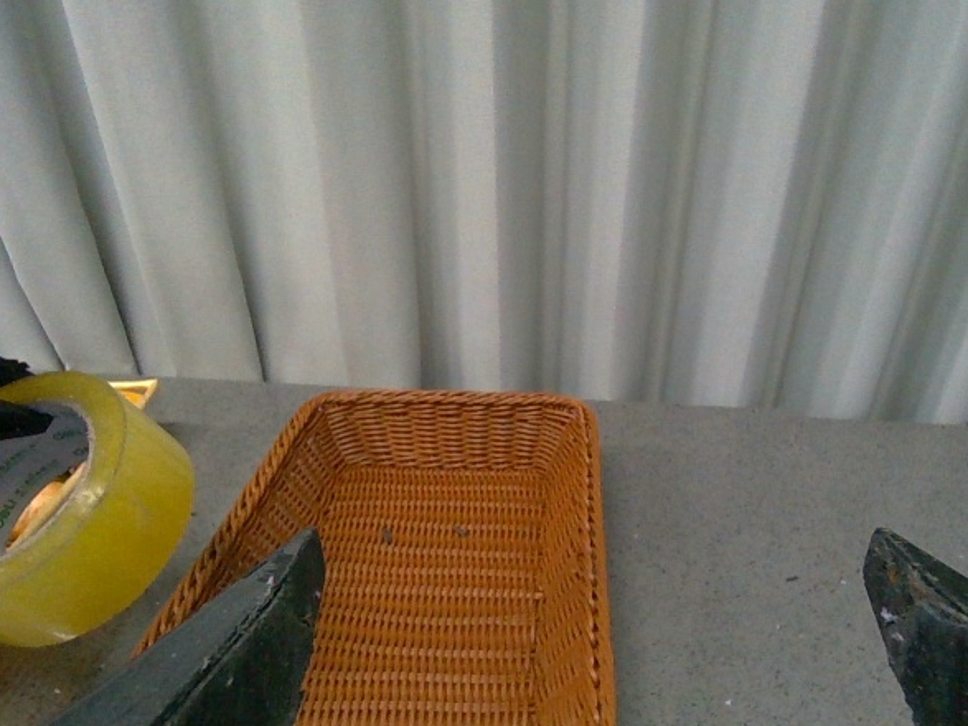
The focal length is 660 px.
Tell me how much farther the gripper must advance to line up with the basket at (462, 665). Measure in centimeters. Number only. 18.5
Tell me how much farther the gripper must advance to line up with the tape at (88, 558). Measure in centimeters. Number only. 11.5
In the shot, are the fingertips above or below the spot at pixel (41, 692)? above
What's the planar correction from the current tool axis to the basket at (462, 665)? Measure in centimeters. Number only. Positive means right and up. -4.8, -26.8
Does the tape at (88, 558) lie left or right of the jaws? left
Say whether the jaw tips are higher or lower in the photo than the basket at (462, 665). higher
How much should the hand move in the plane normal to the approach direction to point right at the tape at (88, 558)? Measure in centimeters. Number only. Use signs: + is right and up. -18.2, -11.4
